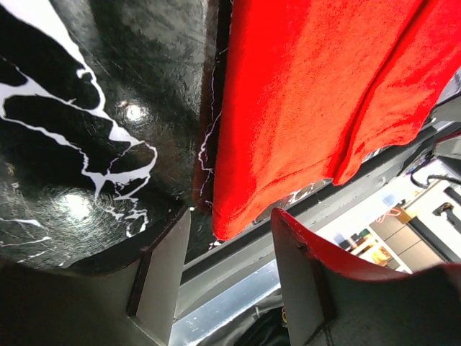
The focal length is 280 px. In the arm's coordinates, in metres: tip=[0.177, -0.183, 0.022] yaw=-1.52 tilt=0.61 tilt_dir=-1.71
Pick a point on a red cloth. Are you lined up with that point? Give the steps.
Red cloth: at (333, 82)
Going straight down, the gripper lands at: (227, 212)
Error right in the image: about 0.062 m
Error up in the image: about 0.053 m
Image right, in the arm's axes = (cos(yaw), sin(yaw)) = (cos(-1.52), sin(-1.52)) = (0.051, -0.999)
Image up, in the arm's axes = (-sin(yaw), cos(yaw)) = (0.999, 0.051)
Move = error right * image right + error up * image up = 0.062 * (0.051, -0.999) + 0.053 * (0.999, 0.051) = (0.056, -0.059) m
New position = tip + move = (0.177, -0.183) + (0.056, -0.059) = (0.233, -0.242) m
Length of the move = sqrt(0.056^2 + (-0.059)^2) = 0.081 m
Lined up (within 0.02 m)? 0.081 >= 0.02, so no
